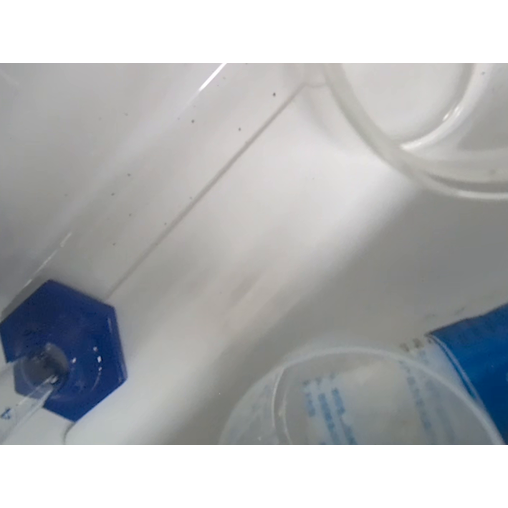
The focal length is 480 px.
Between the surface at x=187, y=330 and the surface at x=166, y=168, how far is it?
0.049 meters.

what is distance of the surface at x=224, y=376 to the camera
0.160 meters.

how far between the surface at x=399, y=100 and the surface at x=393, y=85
0.005 meters.

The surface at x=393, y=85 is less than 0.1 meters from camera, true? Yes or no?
No.

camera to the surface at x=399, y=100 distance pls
0.137 meters.

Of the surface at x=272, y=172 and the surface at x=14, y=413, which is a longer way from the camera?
The surface at x=14, y=413.

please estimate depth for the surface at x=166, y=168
0.145 meters.

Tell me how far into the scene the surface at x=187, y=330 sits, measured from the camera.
0.157 meters.

